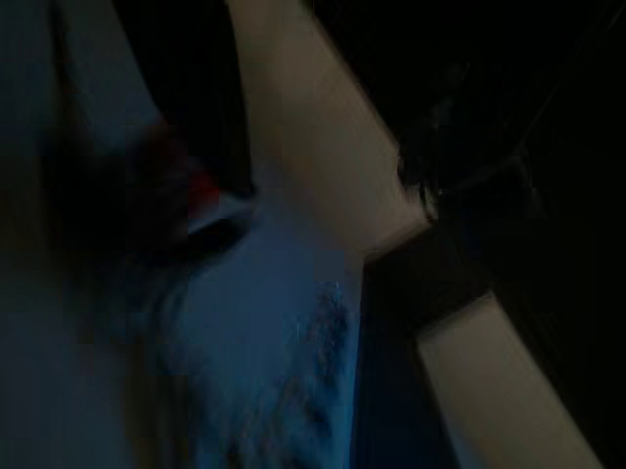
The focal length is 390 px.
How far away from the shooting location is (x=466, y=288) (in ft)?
2.644

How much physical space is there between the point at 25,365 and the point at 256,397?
10.8cm

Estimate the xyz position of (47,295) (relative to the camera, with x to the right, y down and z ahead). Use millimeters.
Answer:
(-85, 17, 123)

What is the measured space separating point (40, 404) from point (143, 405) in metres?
0.033

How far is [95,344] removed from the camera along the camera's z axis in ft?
0.419

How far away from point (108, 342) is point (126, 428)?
29 mm

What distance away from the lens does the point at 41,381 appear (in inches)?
4.18

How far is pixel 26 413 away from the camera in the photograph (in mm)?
99

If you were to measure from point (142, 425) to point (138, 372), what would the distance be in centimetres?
1.8

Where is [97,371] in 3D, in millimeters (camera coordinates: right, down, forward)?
(-69, 42, 123)

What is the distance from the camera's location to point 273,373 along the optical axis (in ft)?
0.720

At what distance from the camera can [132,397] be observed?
0.128m

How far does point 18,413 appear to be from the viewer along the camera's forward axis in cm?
9.7

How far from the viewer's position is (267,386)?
206 millimetres

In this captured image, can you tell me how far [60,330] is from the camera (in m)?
0.119

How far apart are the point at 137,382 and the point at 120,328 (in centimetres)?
2.0

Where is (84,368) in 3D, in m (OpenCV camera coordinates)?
(-0.071, 0.040, 0.119)
